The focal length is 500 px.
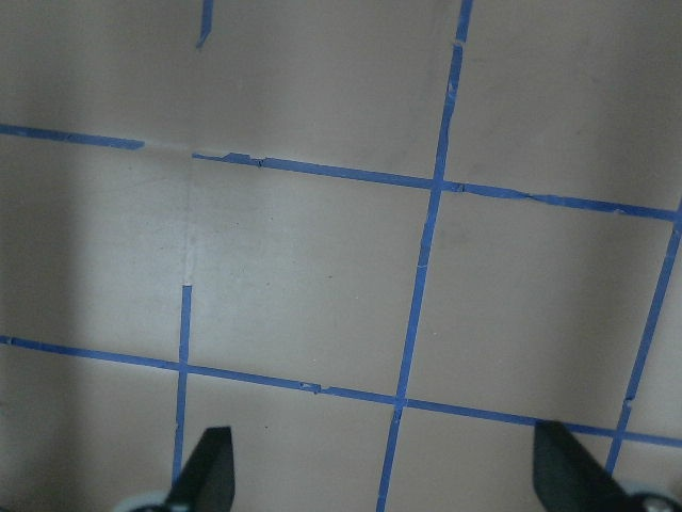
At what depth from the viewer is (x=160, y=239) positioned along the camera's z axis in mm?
534

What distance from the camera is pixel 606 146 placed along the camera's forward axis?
1.557 feet

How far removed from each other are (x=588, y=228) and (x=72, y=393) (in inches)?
23.70

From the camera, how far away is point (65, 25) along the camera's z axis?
1.621 feet

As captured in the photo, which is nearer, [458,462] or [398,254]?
[398,254]

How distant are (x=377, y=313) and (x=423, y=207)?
0.122 meters

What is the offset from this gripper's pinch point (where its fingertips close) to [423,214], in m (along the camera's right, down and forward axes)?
(0.070, -0.100, 0.344)

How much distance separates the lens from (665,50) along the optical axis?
452 mm

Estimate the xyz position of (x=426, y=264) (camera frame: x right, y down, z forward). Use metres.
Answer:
(0.087, 0.008, 0.515)

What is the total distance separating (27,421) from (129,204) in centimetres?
30.9

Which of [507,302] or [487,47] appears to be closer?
[487,47]

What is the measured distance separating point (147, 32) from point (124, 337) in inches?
12.88

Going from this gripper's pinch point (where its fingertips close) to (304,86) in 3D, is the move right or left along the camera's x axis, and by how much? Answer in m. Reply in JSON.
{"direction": "left", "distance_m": 0.050}

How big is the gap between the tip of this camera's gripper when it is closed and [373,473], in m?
0.456

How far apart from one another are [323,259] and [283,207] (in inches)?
2.69

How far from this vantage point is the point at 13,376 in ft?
1.926

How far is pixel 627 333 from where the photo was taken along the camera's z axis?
1.680 feet

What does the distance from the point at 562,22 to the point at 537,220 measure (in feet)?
0.602

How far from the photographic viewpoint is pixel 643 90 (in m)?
0.461

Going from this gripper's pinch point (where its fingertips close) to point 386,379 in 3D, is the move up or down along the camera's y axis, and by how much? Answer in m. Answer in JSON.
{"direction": "down", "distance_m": 0.078}

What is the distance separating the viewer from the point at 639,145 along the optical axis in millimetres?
472

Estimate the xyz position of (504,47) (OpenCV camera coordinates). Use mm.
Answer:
(151, -195, 464)

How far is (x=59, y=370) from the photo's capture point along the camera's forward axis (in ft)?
1.904

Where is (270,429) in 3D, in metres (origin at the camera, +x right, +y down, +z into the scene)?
(-0.084, 0.200, 0.572)

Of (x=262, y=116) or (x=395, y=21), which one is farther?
(x=262, y=116)
